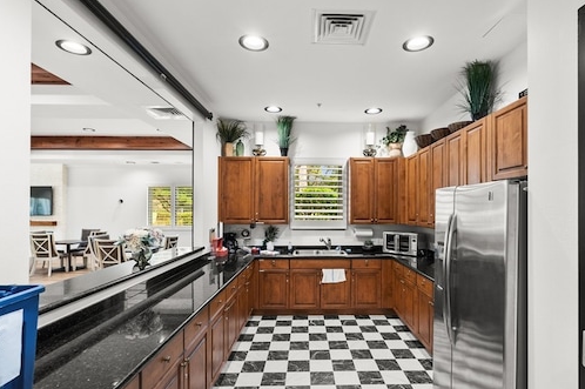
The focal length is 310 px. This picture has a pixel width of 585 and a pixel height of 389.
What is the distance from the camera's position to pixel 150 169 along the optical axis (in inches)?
184

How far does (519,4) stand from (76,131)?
4.68m

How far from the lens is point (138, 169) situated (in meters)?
4.80

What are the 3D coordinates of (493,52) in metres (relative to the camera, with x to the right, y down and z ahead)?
(1.73, -1.21, 2.63)

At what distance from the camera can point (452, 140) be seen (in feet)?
9.98

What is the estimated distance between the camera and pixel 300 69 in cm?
314

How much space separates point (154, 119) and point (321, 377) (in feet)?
9.89

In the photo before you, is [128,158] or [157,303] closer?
[157,303]

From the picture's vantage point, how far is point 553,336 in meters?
1.32

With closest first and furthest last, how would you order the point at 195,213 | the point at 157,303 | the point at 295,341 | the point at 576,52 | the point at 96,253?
the point at 576,52 < the point at 157,303 < the point at 96,253 < the point at 295,341 < the point at 195,213

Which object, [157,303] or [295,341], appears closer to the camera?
[157,303]

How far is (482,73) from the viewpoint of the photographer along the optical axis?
2759 millimetres

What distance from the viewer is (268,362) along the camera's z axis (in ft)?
10.00

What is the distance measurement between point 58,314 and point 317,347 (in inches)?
97.6

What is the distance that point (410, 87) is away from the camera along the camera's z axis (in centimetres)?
351

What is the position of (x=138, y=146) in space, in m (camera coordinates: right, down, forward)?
(-2.17, -0.67, 4.69)

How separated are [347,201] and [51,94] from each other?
12.4 ft

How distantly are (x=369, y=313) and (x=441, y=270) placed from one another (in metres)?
2.40

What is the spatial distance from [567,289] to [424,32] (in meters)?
2.00

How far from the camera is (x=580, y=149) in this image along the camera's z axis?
46.7 inches

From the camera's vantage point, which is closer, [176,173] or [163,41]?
[163,41]

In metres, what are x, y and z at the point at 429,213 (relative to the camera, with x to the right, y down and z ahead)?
(1.63, 0.23, 3.59)

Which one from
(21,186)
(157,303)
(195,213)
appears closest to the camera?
(21,186)
